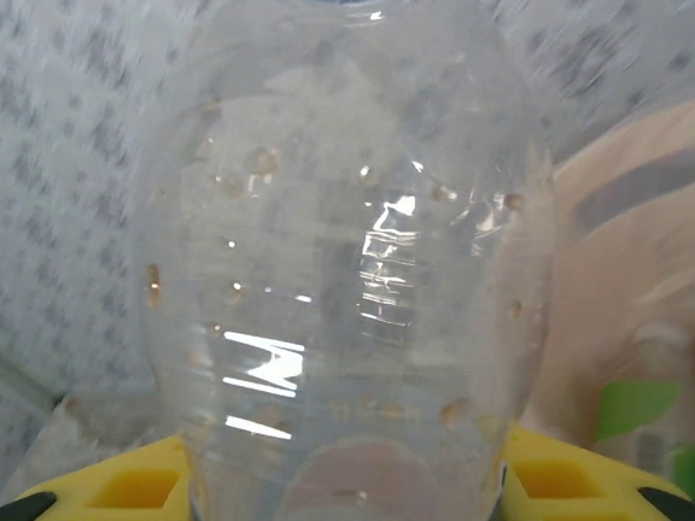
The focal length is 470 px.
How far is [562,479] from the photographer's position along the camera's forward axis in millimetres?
71

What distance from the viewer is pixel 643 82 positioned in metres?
0.34

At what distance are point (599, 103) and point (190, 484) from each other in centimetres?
38.3

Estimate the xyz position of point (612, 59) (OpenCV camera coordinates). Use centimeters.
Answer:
(18.5, -14.0, 32.9)

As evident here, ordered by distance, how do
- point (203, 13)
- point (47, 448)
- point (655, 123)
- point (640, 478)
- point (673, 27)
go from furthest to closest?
point (47, 448) → point (203, 13) → point (673, 27) → point (655, 123) → point (640, 478)

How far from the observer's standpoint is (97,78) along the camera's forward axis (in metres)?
0.40

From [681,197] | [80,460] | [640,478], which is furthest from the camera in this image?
[80,460]

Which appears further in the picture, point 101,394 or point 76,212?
point 101,394

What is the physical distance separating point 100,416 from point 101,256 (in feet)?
1.03

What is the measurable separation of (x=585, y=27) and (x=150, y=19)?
31.6 centimetres

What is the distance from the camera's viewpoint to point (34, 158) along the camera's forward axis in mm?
467

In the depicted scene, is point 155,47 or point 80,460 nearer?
point 155,47

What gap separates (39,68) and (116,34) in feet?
0.29

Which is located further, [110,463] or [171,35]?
[171,35]

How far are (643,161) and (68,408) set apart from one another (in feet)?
2.84

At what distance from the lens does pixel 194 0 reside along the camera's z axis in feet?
1.12

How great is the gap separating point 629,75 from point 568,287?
171mm

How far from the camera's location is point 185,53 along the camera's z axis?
0.37m

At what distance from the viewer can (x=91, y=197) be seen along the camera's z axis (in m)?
0.49

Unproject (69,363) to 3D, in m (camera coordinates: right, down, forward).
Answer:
(-0.454, 0.168, 0.754)

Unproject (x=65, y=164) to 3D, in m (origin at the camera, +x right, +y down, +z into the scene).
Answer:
(-0.285, -0.097, 0.468)

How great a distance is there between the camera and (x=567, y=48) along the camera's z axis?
32.9cm

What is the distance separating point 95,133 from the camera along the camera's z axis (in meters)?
0.44
